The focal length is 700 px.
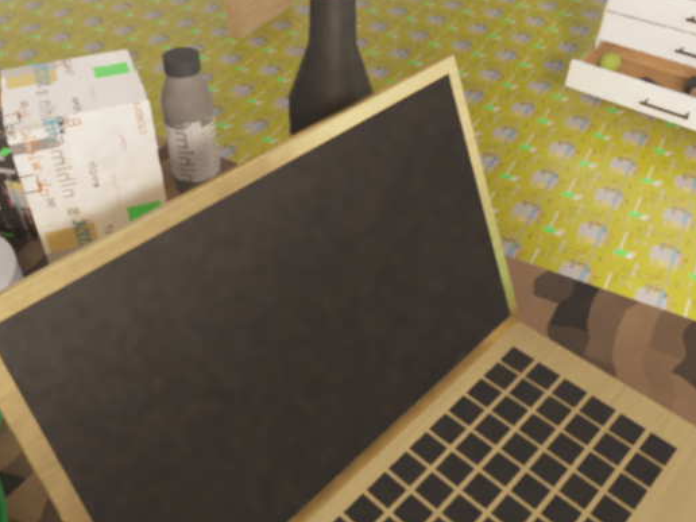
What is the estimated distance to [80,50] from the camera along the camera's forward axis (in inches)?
96.29

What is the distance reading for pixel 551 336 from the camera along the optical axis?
0.51 meters

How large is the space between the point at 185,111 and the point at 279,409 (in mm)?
298

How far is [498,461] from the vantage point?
416mm

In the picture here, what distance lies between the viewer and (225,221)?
0.33 m

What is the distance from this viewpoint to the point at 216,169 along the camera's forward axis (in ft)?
2.02

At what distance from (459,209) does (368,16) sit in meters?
2.43

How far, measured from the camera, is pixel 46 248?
1.352 ft

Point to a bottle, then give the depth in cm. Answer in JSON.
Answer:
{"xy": [189, 120], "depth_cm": 56.8}

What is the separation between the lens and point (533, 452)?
0.42m

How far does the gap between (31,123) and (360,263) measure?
0.634 ft

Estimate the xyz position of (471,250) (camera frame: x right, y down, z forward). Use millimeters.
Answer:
(79, -7, 457)

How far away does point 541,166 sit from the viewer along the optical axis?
1.96m

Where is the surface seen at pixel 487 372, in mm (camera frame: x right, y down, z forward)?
(90, 72, 465)
